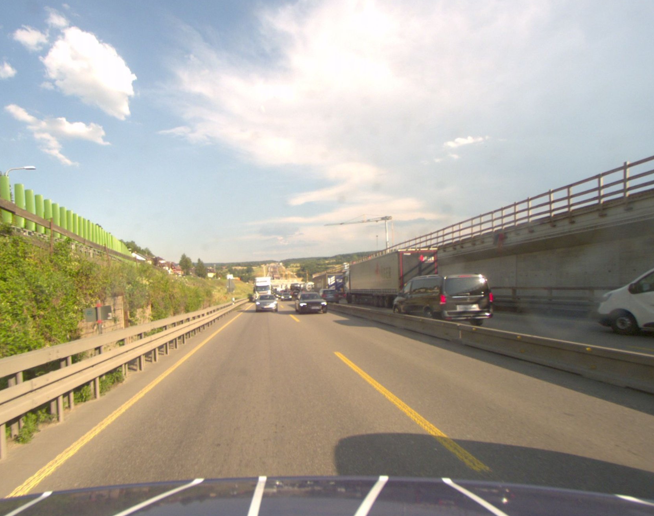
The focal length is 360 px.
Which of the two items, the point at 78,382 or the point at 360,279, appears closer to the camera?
the point at 78,382

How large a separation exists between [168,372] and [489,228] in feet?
79.4

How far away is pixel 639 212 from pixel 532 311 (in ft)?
18.7

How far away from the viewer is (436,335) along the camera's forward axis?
36.7ft

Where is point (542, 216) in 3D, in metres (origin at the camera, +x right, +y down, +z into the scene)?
(11.23, -2.05, 22.27)

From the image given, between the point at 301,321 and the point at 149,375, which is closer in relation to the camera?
the point at 149,375

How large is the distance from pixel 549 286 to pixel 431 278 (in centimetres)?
618

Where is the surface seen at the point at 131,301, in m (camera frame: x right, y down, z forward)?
(-5.97, 1.28, 9.91)

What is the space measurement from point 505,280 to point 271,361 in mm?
22785

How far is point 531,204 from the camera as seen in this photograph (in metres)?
23.2

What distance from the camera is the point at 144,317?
11.4 m

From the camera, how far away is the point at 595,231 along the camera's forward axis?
1934 cm

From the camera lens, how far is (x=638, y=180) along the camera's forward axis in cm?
1733

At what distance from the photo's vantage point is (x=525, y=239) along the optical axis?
77.6 ft

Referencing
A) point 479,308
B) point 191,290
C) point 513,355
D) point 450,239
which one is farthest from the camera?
point 450,239

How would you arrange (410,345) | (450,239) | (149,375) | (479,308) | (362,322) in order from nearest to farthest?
(149,375) < (410,345) < (479,308) < (362,322) < (450,239)

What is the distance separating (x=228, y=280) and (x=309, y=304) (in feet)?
42.5

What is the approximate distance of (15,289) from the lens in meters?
4.76

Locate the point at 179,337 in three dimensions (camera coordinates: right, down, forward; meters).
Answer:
(-4.30, 2.30, 9.59)

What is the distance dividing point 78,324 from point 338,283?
4669cm

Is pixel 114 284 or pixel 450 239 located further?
pixel 450 239

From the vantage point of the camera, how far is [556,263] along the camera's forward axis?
74.8ft

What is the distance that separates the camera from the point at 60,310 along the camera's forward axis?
603cm
